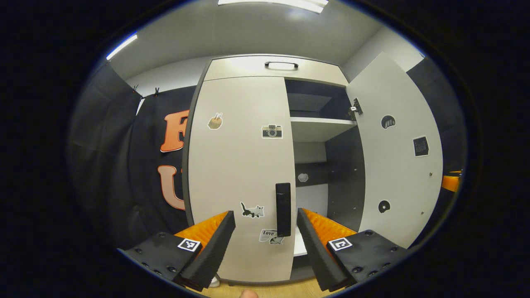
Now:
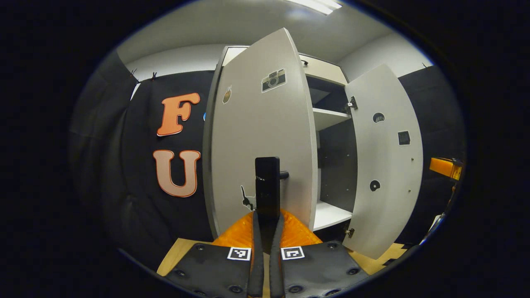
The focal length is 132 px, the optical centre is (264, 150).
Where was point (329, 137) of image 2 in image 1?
[335, 149]
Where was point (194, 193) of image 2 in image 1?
hidden
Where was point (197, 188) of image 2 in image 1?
hidden
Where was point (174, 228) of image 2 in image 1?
hidden
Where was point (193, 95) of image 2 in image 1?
hidden
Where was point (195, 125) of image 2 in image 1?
hidden
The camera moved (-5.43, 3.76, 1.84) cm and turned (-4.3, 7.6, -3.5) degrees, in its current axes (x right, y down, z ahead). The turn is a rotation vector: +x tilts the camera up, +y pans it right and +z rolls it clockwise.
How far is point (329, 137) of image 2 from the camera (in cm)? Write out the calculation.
In image 1: (335, 149)
Lens distortion: too large to triangulate
Depth ≈ 53.4 cm
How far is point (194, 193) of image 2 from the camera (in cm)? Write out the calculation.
In image 1: hidden, so can't triangulate
Depth ≈ 64.9 cm
